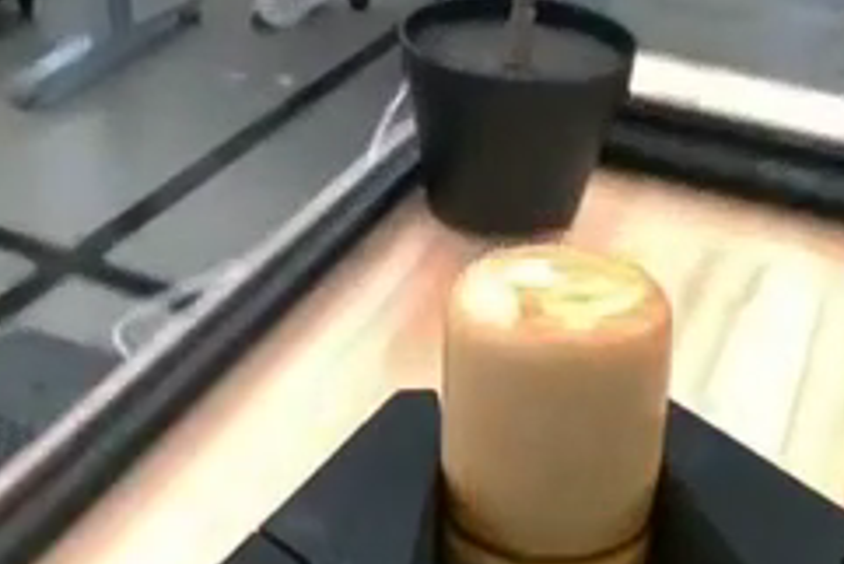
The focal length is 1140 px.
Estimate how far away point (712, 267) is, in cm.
57.3
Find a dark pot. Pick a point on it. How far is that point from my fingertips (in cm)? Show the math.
Where the fingertips would meet: pixel (534, 453), depth ≈ 11.0 cm
Dark pot: pixel (509, 124), depth ≈ 53.9 cm
Forward = object depth - fingertip depth = 53.9 - 11.0 = 42.9 cm
Right of the fingertips ≈ 2.8 cm
Down from the fingertips ≈ -8.1 cm
Distance = sqrt(forward^2 + right^2 + down^2) = sqrt(42.9^2 + 2.8^2 + (-8.1)^2) = 43.7 cm
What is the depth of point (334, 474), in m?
0.086
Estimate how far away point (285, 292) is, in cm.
51.7
